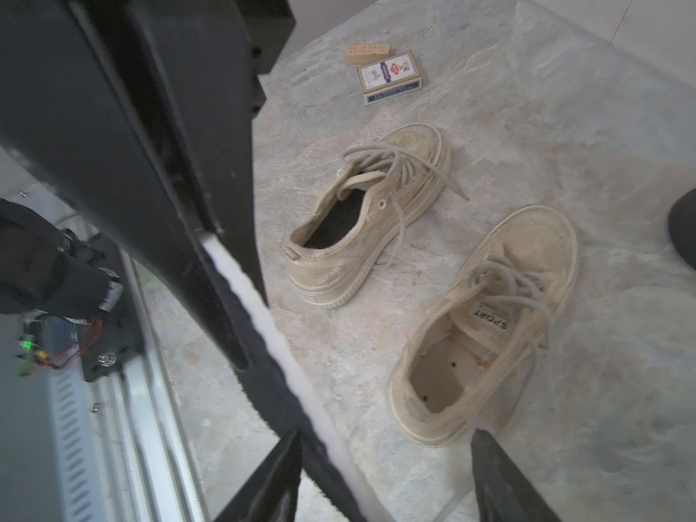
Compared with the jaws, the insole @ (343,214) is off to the left.
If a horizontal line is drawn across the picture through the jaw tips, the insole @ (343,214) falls above it.
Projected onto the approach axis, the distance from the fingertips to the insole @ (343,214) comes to 25 cm.
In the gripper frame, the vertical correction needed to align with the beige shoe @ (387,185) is 3 cm up.
